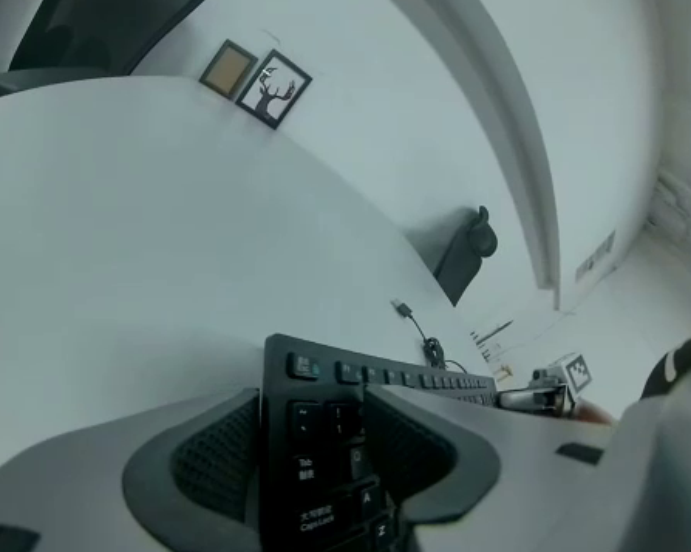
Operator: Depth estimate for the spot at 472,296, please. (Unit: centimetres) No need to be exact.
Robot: 166
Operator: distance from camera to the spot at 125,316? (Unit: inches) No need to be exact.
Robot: 3
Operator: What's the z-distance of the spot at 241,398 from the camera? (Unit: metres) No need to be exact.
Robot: 0.08
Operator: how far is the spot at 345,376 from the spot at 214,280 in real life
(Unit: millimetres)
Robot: 97
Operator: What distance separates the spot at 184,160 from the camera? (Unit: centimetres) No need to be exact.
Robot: 19
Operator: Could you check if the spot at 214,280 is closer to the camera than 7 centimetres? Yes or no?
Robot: No
